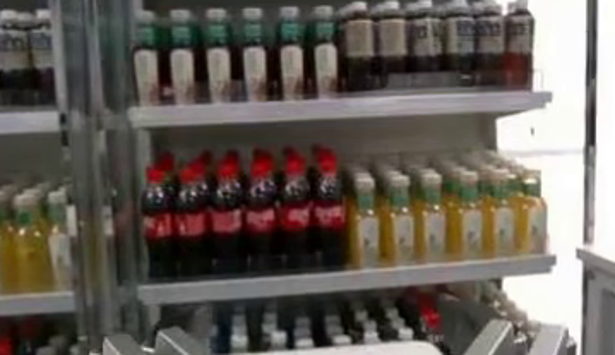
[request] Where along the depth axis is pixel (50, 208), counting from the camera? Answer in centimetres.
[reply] The depth is 114.8 cm.
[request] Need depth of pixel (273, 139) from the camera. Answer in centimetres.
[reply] Pixel (273, 139) sits about 146.6 cm away.
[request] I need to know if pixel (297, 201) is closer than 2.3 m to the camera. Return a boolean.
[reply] true
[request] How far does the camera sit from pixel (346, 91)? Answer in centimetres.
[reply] 121.6 cm, roughly.
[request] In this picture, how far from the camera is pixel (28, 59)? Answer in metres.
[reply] The depth is 1.151 m.
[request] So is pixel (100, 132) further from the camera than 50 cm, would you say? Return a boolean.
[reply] true
